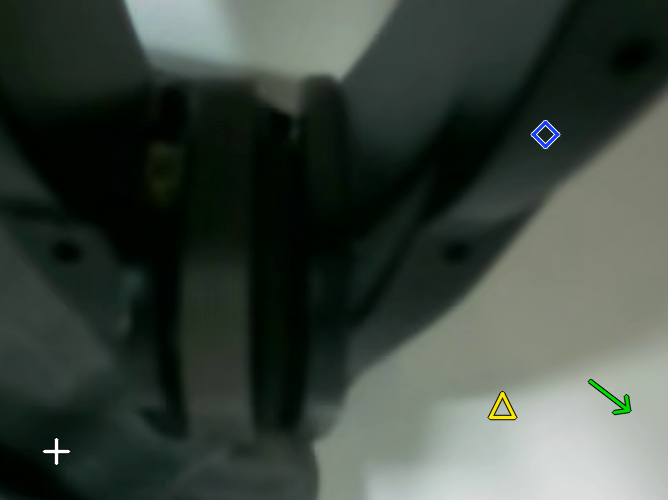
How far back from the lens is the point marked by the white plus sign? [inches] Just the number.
4.9
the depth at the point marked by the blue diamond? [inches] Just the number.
2.8
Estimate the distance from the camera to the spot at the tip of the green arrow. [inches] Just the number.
5.0
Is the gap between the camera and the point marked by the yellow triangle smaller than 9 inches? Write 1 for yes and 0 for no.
1
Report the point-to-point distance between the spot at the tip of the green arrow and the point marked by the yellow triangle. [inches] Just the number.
0.7
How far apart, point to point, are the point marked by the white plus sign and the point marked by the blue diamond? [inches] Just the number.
3.5
